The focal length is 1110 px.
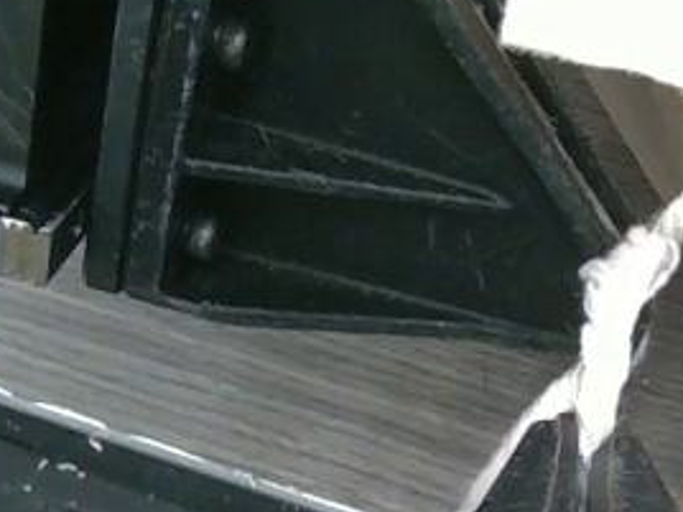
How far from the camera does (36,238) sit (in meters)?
0.153

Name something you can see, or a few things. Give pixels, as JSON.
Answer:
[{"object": "white cord", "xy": [640, 268]}]

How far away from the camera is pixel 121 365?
12.14 inches

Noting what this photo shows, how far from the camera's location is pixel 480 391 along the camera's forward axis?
0.288 meters

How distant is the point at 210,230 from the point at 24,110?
34 millimetres

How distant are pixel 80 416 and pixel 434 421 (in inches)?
3.57

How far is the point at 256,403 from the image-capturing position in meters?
0.297

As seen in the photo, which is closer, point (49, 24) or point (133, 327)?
point (49, 24)

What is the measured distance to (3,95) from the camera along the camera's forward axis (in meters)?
0.151

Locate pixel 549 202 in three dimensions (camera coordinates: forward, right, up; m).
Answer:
(0.173, 0.033, 0.009)

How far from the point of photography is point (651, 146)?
8.36 inches

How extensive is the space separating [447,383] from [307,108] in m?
0.137

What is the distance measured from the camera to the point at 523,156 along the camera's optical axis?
17.0 centimetres

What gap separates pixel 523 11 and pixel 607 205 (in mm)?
44

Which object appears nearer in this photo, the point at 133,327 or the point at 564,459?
the point at 564,459

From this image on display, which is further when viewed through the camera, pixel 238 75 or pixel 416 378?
pixel 416 378

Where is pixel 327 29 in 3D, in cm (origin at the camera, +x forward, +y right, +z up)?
(16.3, -0.1, 3.2)

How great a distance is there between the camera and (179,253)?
0.173 metres
